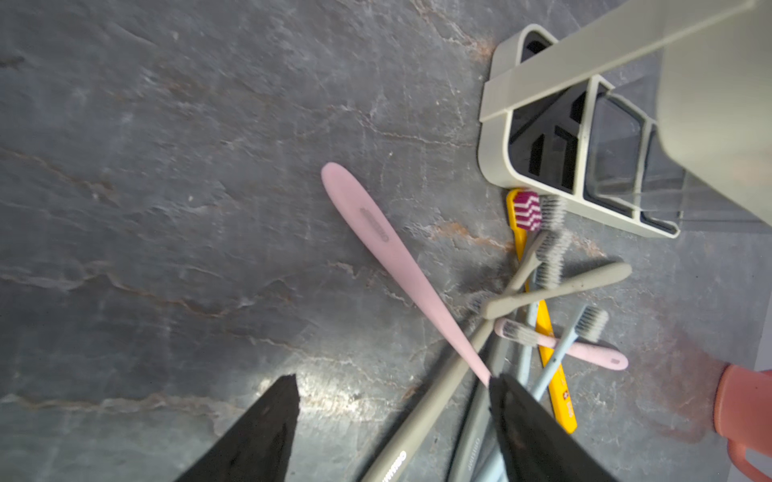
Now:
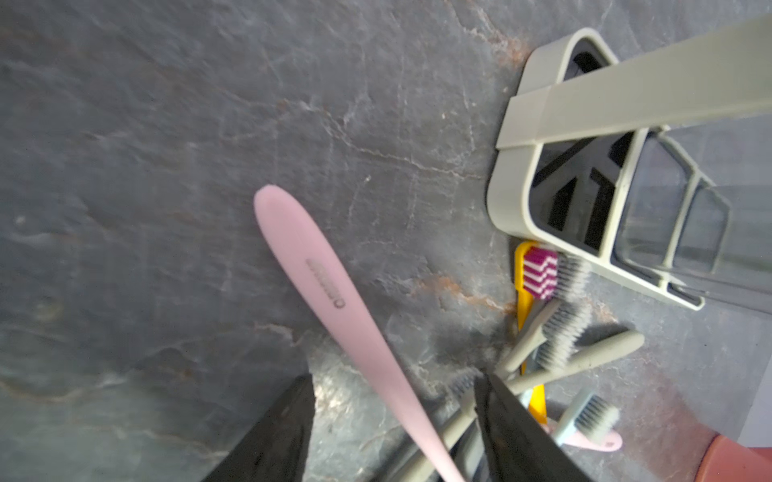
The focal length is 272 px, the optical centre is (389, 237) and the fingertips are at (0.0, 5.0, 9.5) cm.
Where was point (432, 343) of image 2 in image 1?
[453, 275]
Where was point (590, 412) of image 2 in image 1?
[586, 318]
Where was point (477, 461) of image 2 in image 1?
[500, 367]
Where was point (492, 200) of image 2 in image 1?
[482, 161]
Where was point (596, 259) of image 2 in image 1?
[571, 196]
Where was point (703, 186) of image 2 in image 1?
[656, 130]
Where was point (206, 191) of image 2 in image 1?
[290, 171]
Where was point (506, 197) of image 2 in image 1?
[491, 155]
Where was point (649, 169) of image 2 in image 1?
[604, 121]
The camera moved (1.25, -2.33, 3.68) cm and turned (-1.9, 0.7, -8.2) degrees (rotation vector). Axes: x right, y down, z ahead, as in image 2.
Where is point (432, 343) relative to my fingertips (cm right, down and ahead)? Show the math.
In image 1: (453, 275)
Lens distortion: small
With the camera's turn undone = (453, 275) rotated by (1.9, -0.7, 8.2) degrees = (444, 274)
Shift in y = 274 - 343 = -69 px
Pixels from centre = 274 - 237 = 37 px
Depth = (focal length * move down - pixels from centre * move ahead) / shift = (272 * (-2.33) - 37 * 3.68) / (-69) = (-633.76 - 136.16) / (-69) = -769.92 / (-69) = 11.2 cm
Right of the camera ~ 1.8 cm
Down from the camera ~ 4.1 cm
From the fingertips = (right, down, depth) - fingertips = (1.8, 4.1, 11.2) - (0.0, 5.0, 9.5) = (1.8, -0.9, 1.7) cm
Between the fingers? no
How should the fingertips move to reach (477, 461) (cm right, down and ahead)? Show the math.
In image 1: (500, 367)
Lens distortion: small
With the camera's turn undone = (500, 367) rotated by (1.9, -0.7, 8.2) degrees = (476, 369)
Shift in y = 369 - 461 = -92 px
Pixels from centre = 369 - 237 = 132 px
Depth = (focal length * move down - pixels from centre * move ahead) / shift = (272 * (-2.33) - 132 * 3.68) / (-92) = (-633.76 - 485.76) / (-92) = -1119.52 / (-92) = 12.2 cm
Right of the camera ~ 3.9 cm
Down from the camera ~ 9.5 cm
From the fingertips = (right, down, depth) - fingertips = (3.9, 9.5, 12.2) - (0.0, 5.0, 9.5) = (3.9, 4.5, 2.7) cm
Between the fingers? no
